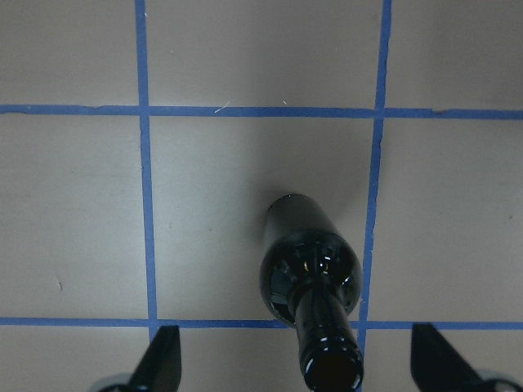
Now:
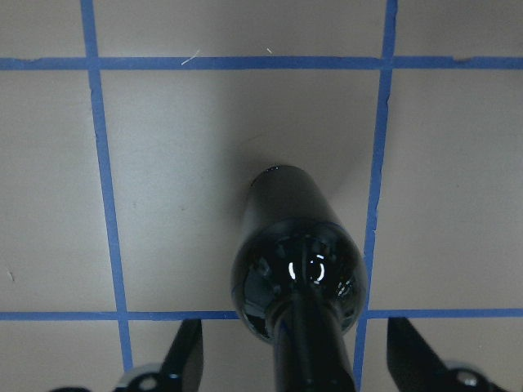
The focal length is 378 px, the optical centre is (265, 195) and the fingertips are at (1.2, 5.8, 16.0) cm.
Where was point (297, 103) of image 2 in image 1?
[307, 144]
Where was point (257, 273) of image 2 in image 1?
[279, 272]
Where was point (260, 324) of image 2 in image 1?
[283, 309]
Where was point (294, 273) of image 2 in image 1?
[308, 269]
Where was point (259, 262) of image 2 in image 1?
[281, 263]
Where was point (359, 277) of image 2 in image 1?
[356, 276]
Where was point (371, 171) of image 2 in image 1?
[368, 199]
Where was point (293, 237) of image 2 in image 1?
[306, 243]
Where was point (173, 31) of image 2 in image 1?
[209, 86]
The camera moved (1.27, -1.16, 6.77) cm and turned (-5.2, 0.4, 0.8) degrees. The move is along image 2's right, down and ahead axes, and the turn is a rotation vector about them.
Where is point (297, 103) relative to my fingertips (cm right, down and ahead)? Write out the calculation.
In image 1: (307, 144)
Lens distortion: small
Without the rotation = (307, 144) rotated by (5.2, -0.4, -0.8) degrees = (304, 108)
Parallax in x = 304 − 297 = 7 px, too small to triangulate
Estimated depth ≈ 31.8 cm
Right of the camera = (x − centre x) × depth ÷ focal length = (297 − 265) × 31.8 ÷ 378 = 2.7 cm
Down from the camera = (y − centre y) × depth ÷ focal length = (103 − 195) × 31.8 ÷ 378 = -7.7 cm
Offset = (right, down, depth) − fingertips = (2.7, -7.7, 31.8) − (1.2, 5.8, 16.0) = (1.5, -13.5, 15.8) cm
Would the fingertips close on that exact spot? no
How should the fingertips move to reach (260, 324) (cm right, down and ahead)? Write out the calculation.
In image 1: (283, 309)
Lens distortion: small
Without the rotation = (283, 309) rotated by (5.2, -0.4, -0.8) degrees = (281, 272)
Parallax in y = 272 − 324 = -52 px
Pixels from centre = 272 − 195 = 77 px
Depth = (focal length × move down − pixels from centre × move ahead) ÷ parallax = (378 × (-1.16) − 77 × 6.77) ÷ (-52) = (-438.48 − 521.29) ÷ (-52) = -959.77 ÷ (-52) = 18.5 cm
Right of the camera = (x − centre x) × depth ÷ focal length = (260 − 265) × 18.5 ÷ 378 = -0.2 cm
Down from the camera = (y − centre y) × depth ÷ focal length = (324 − 195) × 18.5 ÷ 378 = 6.3 cm
Offset = (right, down, depth) − fingertips = (-0.2, 6.3, 18.5) − (1.2, 5.8, 16.0) = (-1.4, 0.5, 2.5) cm
Would the fingertips close on that exact spot? no
